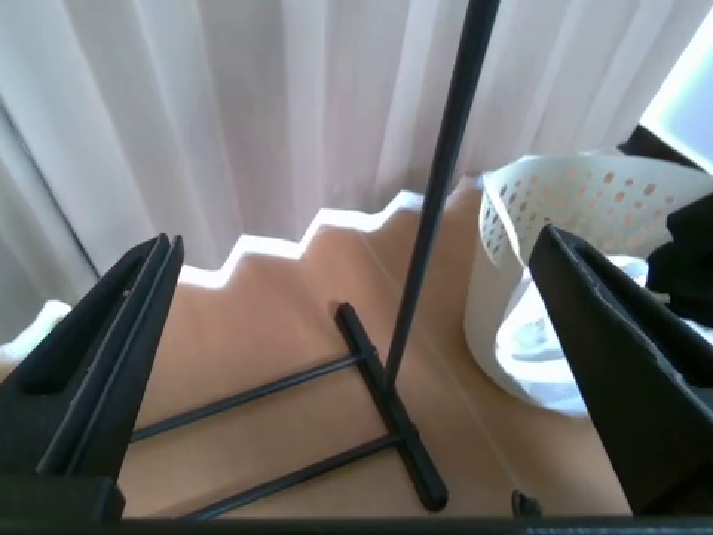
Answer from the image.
distance from camera to the spot at (x=370, y=138)?
A. 0.31 m
B. 0.56 m
C. 0.17 m
D. 1.00 m
D.

distance from camera to the spot at (x=523, y=88)?
A. 1.09 m
B. 1.96 m
A.

distance from camera to the spot at (x=36, y=253)?
A. 0.12 m
B. 0.22 m
C. 0.42 m
D. 0.81 m
D.

distance from camera to the spot at (x=507, y=121)?
A. 2.30 m
B. 1.63 m
C. 1.15 m
D. 3.26 m
C.

distance from camera to the spot at (x=373, y=201)?
A. 1.14 m
B. 0.71 m
C. 0.45 m
A.

distance from camera to the spot at (x=455, y=275)?
A. 0.61 m
B. 1.12 m
C. 0.33 m
B.

Depth estimate for the spot at (x=489, y=103), please.
A. 6.82 m
B. 1.07 m
C. 1.99 m
D. 3.68 m
B.

I want to know how far the spot at (x=373, y=201) is from the spot at (x=523, y=88).
A. 0.57 m
B. 0.82 m
C. 0.28 m
D. 0.40 m
D.

